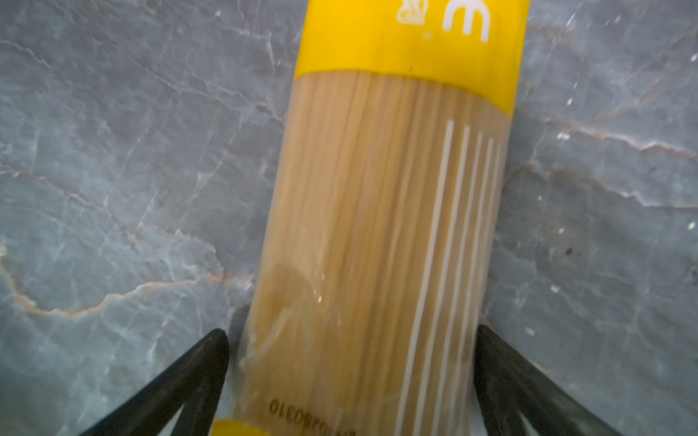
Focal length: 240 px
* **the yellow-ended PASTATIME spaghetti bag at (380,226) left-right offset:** right 0.4 inches
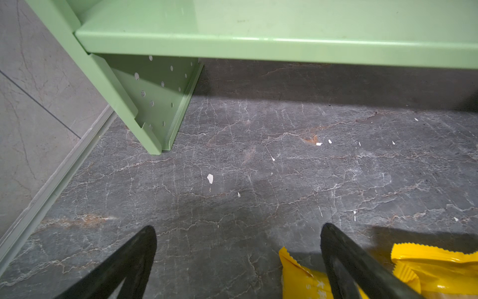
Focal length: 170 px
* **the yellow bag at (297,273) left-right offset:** right 1.6 inches
